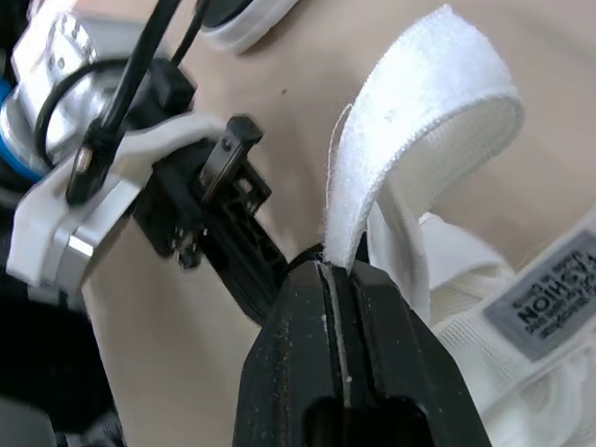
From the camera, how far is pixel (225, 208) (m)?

0.19m

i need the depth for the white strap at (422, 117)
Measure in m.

0.07m

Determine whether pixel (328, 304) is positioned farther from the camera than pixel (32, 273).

No

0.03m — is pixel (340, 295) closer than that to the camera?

No

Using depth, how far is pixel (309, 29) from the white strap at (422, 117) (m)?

0.24m

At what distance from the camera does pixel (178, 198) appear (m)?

0.18m

